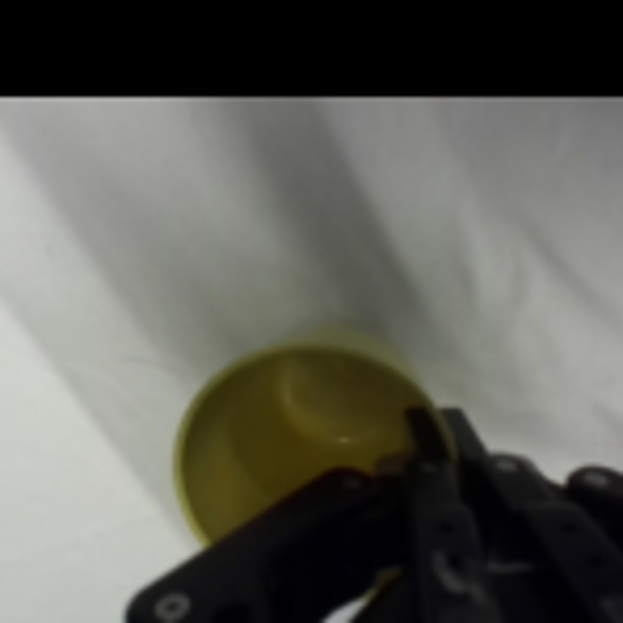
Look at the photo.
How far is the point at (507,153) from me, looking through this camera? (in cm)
20 cm.
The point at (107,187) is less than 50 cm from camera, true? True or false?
True.
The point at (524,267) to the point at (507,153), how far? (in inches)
2 in.
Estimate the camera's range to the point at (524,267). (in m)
0.20 m.
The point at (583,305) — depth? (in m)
0.21 m.
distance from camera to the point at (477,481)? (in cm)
11 cm.
